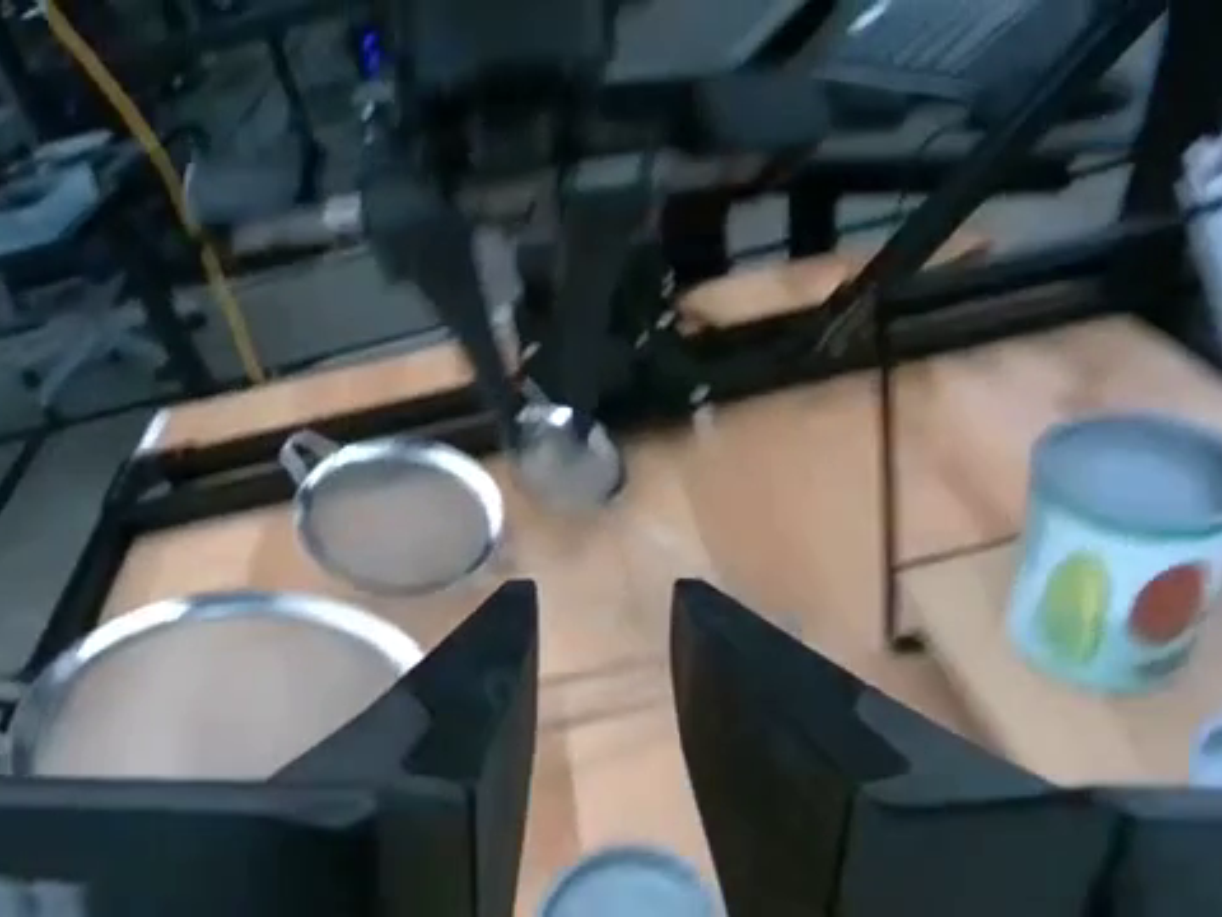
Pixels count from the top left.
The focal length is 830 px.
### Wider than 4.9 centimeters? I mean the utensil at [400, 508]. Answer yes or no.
yes

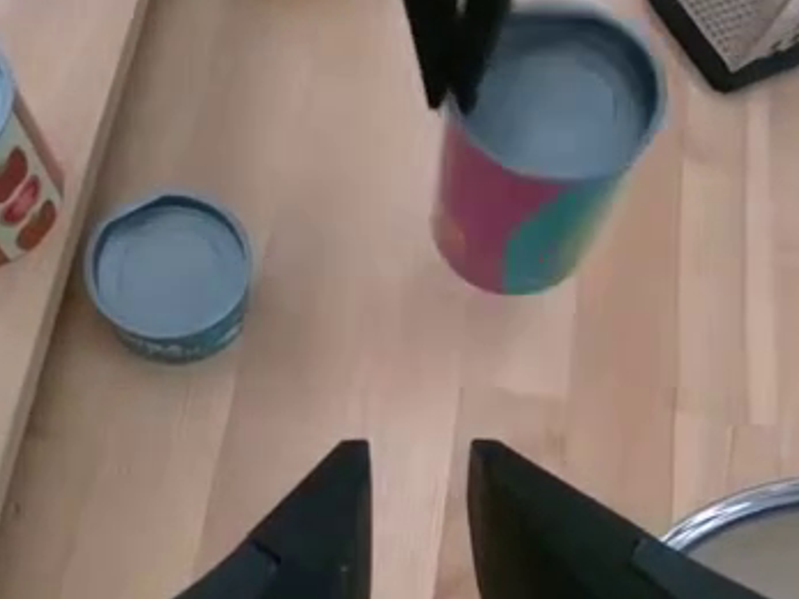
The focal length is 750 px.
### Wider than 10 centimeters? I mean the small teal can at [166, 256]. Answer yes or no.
no

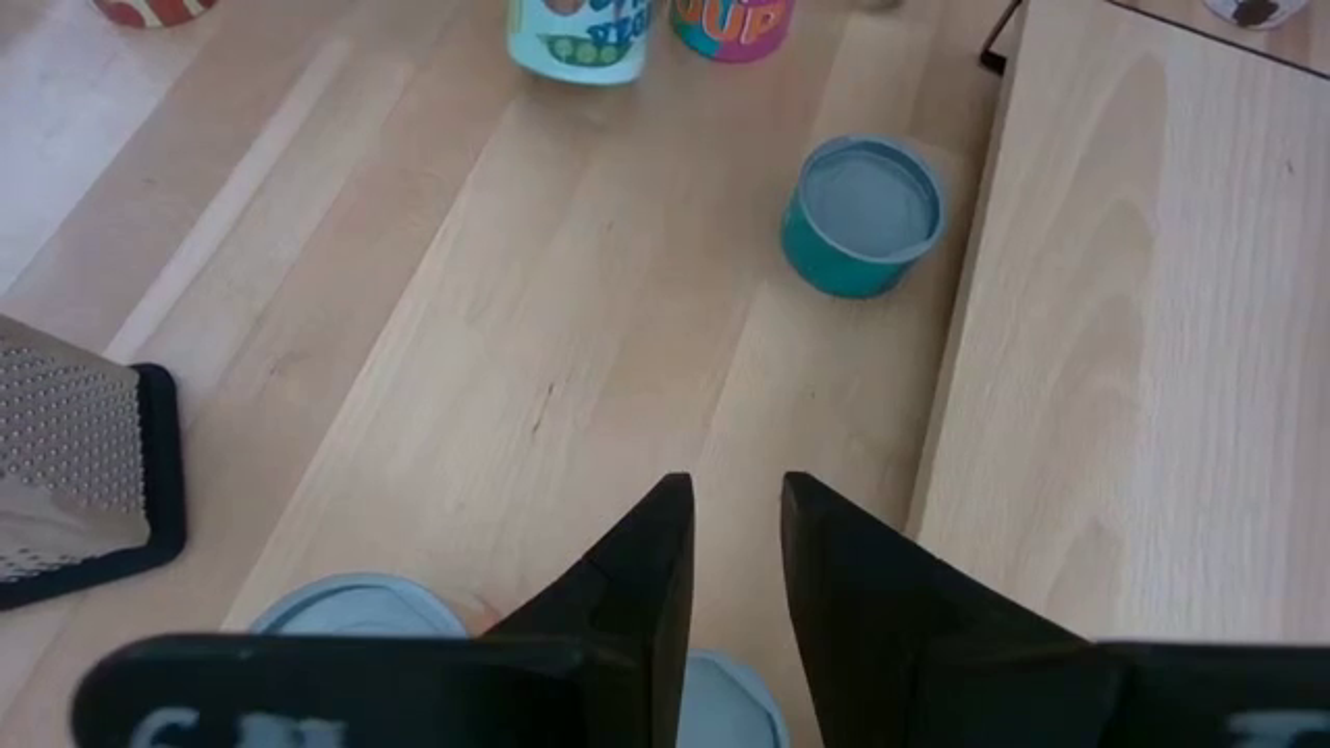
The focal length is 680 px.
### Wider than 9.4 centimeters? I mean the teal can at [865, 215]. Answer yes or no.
no

